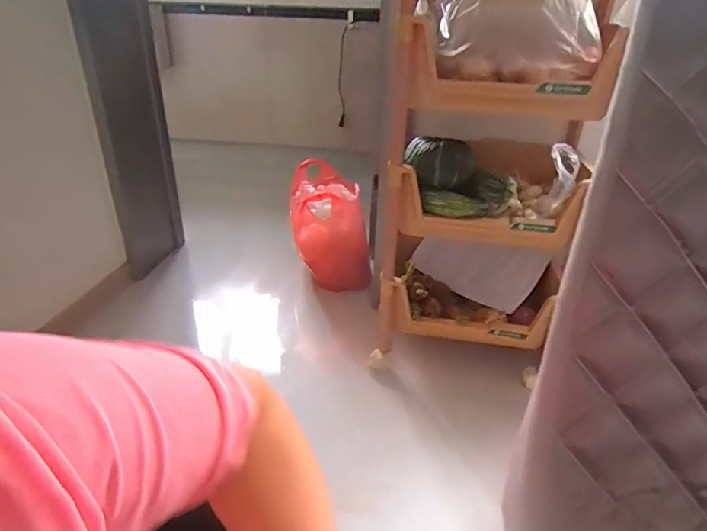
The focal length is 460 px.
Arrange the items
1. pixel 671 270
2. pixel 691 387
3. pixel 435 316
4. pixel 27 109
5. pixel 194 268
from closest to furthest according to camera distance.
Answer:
1. pixel 671 270
2. pixel 691 387
3. pixel 27 109
4. pixel 435 316
5. pixel 194 268

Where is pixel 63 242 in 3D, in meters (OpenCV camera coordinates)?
(-0.675, -0.054, 1.082)

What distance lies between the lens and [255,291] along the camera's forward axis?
1714 millimetres

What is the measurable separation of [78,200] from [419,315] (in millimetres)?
780

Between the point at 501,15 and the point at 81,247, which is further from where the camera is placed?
the point at 81,247

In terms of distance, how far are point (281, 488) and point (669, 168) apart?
290mm

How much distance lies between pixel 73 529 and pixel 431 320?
2.979 ft

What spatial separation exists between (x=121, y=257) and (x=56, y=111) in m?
0.629

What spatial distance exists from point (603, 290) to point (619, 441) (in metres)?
0.084

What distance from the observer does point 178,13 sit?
8.037 feet

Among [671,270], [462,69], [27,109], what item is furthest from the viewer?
[462,69]

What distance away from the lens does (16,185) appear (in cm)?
87.7

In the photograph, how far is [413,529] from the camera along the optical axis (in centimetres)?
75.7

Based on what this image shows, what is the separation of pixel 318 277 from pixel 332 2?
1.388 metres

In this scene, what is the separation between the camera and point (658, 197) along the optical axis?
206mm

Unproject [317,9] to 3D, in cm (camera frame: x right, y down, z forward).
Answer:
(-17.1, -121.2, 218.5)

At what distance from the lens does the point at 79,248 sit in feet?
3.704

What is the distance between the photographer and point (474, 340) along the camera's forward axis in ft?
3.318

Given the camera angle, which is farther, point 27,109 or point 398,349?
point 398,349

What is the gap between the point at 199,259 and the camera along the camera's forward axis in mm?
1704

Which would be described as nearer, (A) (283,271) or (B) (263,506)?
(B) (263,506)

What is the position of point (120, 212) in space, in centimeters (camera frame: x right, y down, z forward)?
(-58.7, -13.4, 117.0)

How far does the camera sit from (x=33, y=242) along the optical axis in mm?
1041
